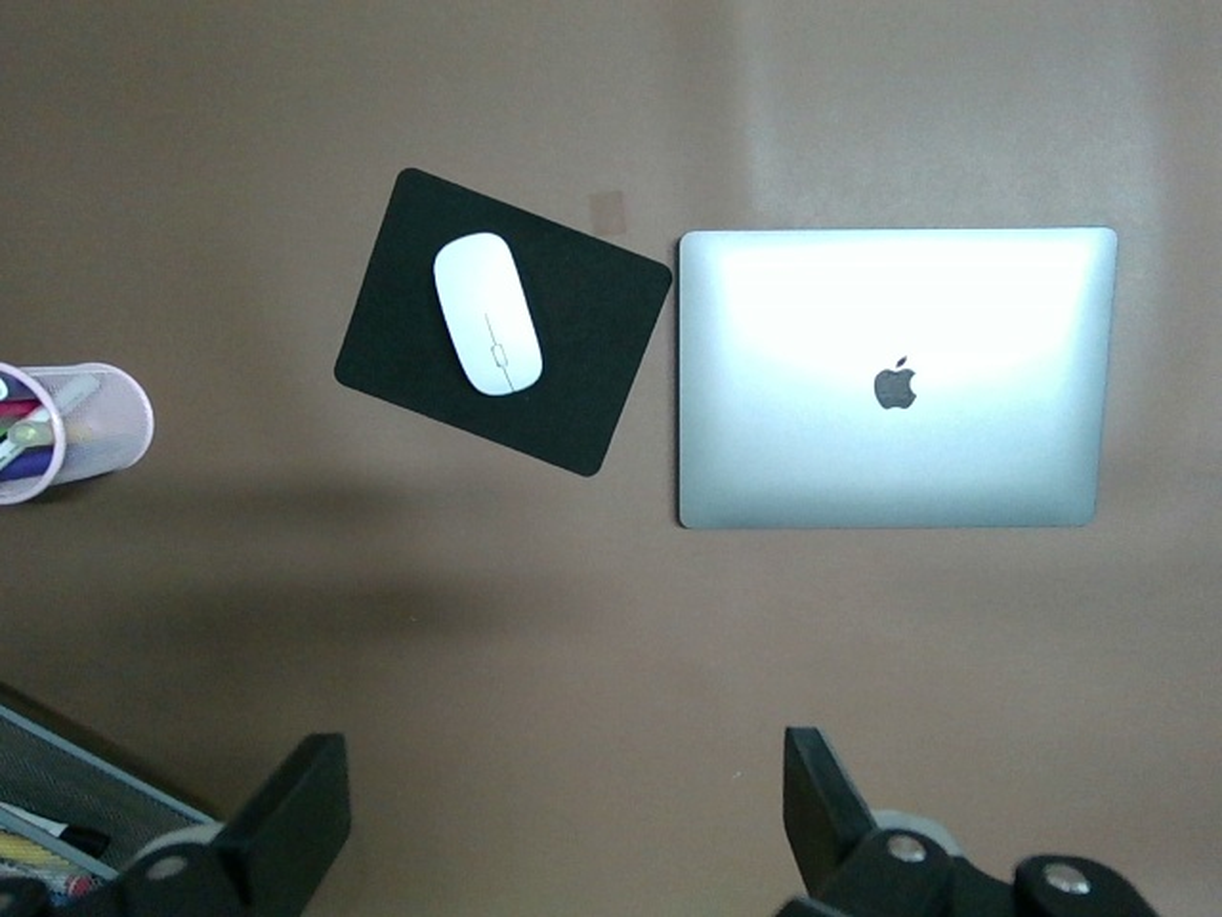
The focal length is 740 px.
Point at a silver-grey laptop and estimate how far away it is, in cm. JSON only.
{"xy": [881, 377], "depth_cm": 52.2}
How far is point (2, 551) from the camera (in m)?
0.565
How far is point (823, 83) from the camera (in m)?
0.500
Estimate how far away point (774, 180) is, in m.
0.511
